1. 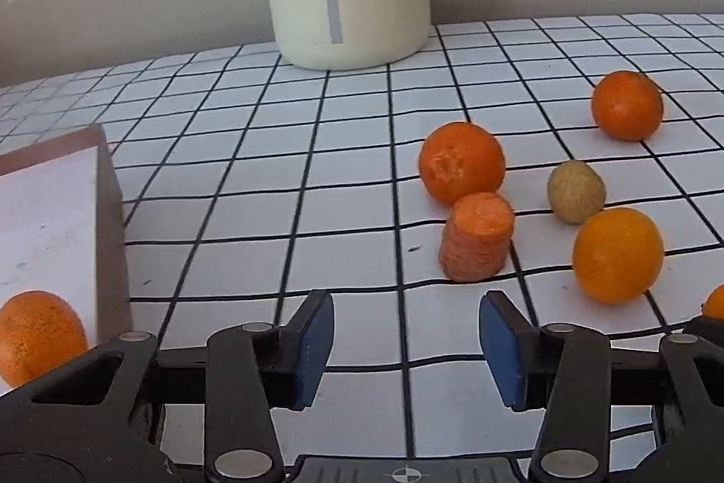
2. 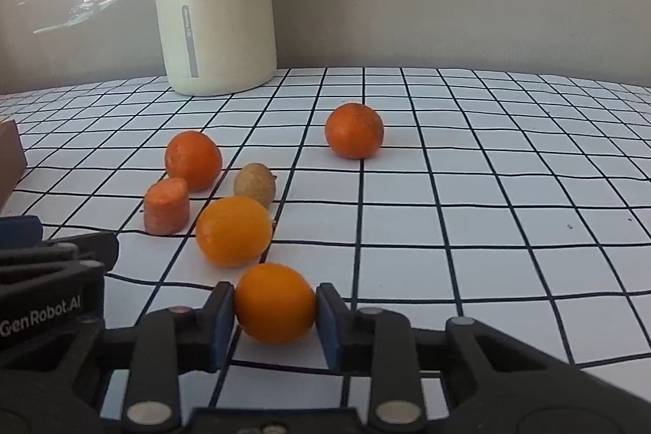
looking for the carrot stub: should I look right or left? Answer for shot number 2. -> left
